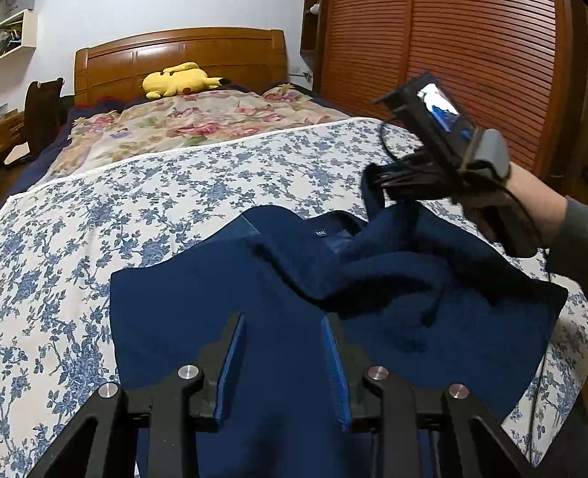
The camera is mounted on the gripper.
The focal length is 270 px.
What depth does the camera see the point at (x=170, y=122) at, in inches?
37.8
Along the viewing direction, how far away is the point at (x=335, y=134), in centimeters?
77.4
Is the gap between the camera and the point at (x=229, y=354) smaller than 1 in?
No.
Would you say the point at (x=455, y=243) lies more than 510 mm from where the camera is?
No.
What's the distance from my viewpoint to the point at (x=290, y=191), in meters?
0.494
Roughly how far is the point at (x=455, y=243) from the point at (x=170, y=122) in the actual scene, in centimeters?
107.8
